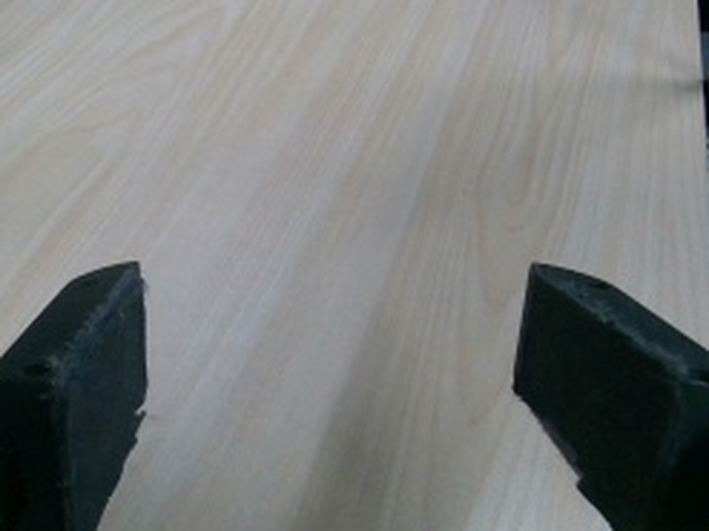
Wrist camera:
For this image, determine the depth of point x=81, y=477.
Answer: Seen from the camera, point x=81, y=477 lies at a depth of 7.1 centimetres.
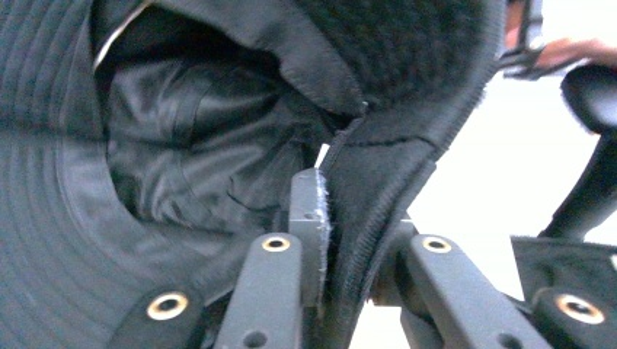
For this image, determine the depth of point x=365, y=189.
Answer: Seen from the camera, point x=365, y=189 lies at a depth of 8.3 centimetres.
